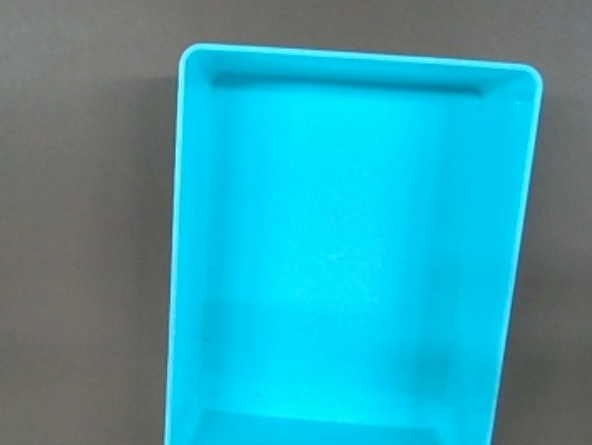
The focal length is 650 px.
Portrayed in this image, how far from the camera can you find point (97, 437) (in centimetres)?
58.1

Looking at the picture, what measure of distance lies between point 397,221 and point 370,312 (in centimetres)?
8.1

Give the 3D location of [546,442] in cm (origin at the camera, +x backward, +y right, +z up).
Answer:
(-58.1, 22.3, -19.7)

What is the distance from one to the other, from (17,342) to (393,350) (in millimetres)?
337

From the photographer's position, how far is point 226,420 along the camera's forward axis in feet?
1.833

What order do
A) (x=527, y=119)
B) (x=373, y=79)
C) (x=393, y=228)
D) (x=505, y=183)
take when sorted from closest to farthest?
(x=527, y=119) < (x=505, y=183) < (x=373, y=79) < (x=393, y=228)

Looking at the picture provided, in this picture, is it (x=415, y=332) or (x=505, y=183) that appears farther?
(x=415, y=332)

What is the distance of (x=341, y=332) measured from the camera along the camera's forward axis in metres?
0.563

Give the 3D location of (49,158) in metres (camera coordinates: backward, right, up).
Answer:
(-0.544, -0.211, 0.055)

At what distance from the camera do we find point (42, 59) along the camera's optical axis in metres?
0.533

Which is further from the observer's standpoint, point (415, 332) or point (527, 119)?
point (415, 332)

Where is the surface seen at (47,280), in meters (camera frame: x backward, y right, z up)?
(-0.560, -0.220, -0.051)

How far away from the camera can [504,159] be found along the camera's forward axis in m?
0.478

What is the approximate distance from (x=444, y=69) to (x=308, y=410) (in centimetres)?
31.1

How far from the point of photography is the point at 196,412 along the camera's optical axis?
0.546 metres

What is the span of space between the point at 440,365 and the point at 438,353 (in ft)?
0.035

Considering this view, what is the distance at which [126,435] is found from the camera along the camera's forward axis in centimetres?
58.1

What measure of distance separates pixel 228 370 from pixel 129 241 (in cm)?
14.3

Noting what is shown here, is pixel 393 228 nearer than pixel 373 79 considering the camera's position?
No

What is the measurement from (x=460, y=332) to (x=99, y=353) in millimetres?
315

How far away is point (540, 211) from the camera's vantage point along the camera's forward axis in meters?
0.551

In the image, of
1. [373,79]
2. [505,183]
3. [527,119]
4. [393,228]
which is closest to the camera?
[527,119]

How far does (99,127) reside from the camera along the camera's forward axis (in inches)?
21.29
